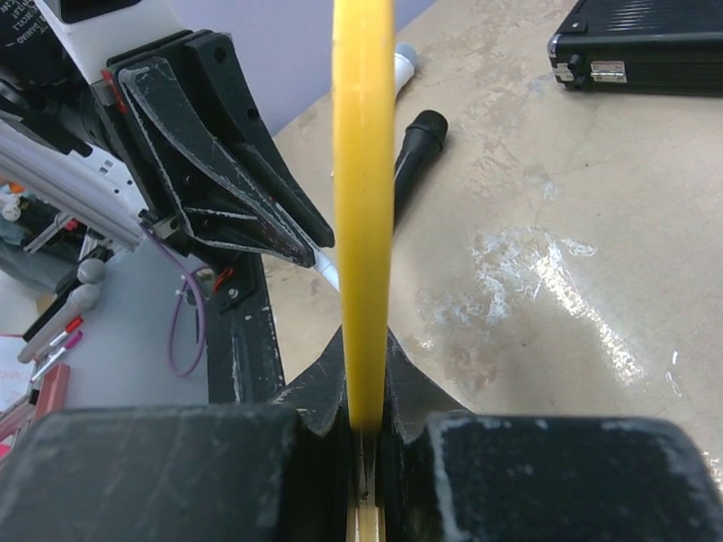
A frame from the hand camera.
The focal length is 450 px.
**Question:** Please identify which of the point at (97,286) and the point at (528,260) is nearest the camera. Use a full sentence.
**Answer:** Out of the point at (97,286) and the point at (528,260), closest to the camera is the point at (528,260).

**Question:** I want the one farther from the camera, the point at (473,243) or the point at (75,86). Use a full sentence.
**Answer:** As for the point at (473,243) and the point at (75,86), the farther away is the point at (473,243).

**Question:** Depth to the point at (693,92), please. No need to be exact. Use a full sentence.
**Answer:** Along the camera's viewing axis, the point at (693,92) is 388 millimetres out.

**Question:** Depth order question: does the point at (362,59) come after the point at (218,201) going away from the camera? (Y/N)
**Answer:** N

